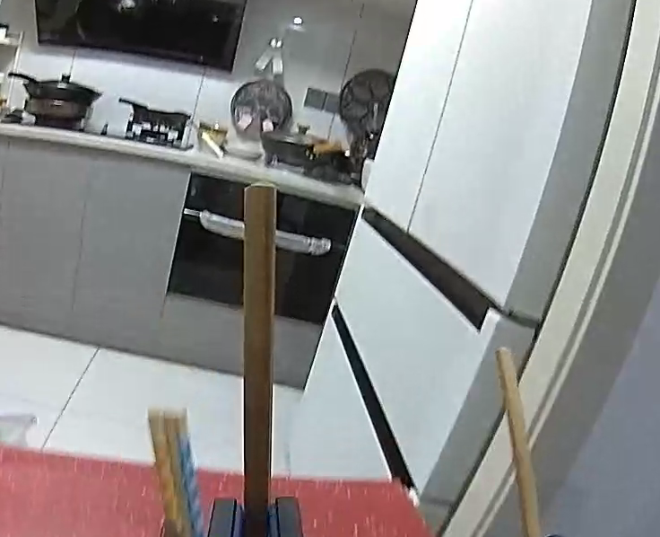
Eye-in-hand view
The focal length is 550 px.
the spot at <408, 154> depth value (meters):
1.16
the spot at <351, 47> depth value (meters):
2.27
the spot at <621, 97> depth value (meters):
0.48
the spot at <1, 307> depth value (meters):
1.84
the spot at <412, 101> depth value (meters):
1.22
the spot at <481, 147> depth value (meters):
0.80
